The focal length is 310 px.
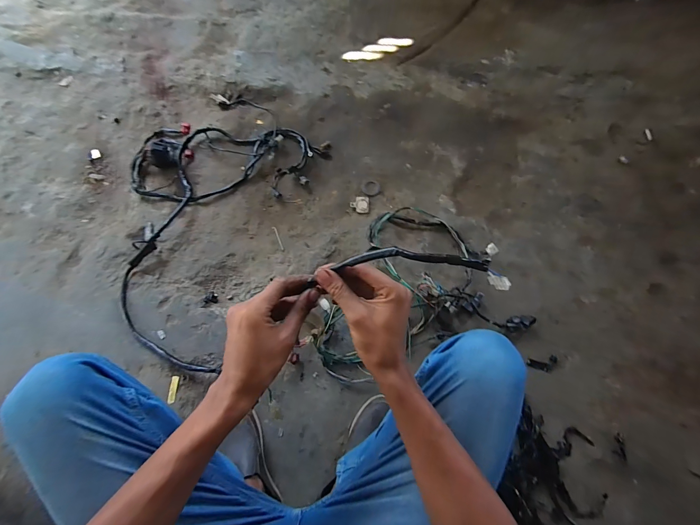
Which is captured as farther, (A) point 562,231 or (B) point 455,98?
(B) point 455,98

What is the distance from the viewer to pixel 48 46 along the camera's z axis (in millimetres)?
1022

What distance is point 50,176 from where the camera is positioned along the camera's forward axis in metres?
0.902

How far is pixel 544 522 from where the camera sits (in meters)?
0.672

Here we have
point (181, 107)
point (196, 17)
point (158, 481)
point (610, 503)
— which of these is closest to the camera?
point (158, 481)

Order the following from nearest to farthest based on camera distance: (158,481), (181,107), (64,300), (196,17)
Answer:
1. (158,481)
2. (64,300)
3. (181,107)
4. (196,17)

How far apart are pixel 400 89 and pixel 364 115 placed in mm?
165

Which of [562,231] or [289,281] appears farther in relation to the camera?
[562,231]

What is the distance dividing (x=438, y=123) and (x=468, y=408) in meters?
0.886

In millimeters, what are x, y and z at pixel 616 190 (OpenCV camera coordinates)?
(808, -219, 946)

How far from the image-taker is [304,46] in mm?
1064

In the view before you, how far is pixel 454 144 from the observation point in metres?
0.983

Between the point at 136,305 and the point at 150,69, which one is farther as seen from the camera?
the point at 150,69

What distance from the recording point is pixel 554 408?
0.747 metres

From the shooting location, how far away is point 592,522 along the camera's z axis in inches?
26.86

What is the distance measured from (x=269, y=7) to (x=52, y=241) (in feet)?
3.431

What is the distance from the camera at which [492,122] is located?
1010 millimetres

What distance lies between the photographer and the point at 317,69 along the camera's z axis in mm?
1038

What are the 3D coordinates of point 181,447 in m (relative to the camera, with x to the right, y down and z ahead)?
(-0.178, 0.195, 0.331)

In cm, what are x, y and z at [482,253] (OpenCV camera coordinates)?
(35.5, -2.4, 83.9)

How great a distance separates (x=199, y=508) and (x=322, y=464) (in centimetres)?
33.7

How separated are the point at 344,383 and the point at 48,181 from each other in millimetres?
1004

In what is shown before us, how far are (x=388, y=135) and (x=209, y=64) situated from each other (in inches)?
25.37
